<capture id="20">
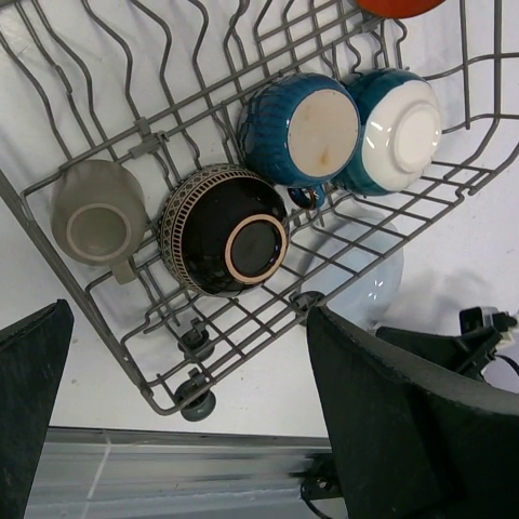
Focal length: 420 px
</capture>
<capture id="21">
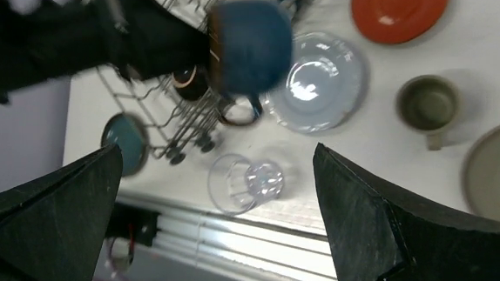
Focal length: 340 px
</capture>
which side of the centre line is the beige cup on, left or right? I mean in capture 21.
right
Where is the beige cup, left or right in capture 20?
left
